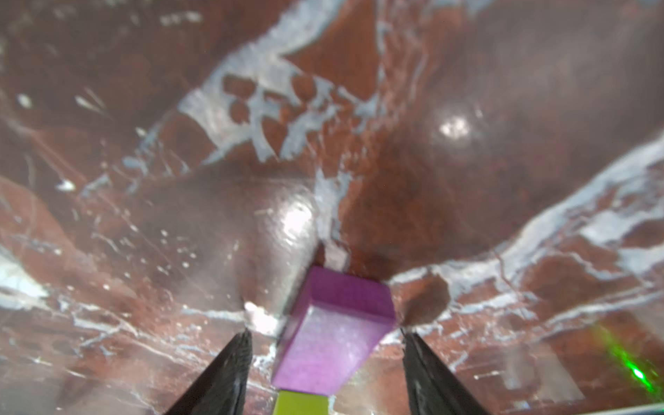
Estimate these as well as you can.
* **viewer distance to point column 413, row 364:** 0.08 m
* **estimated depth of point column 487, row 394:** 0.14 m
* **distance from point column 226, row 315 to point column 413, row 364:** 0.07 m
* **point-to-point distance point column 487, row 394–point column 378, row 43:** 0.18 m
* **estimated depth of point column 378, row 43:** 0.05 m
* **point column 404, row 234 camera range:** 0.07 m
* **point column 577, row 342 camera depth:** 0.10 m
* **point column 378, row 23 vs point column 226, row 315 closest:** Point column 378, row 23
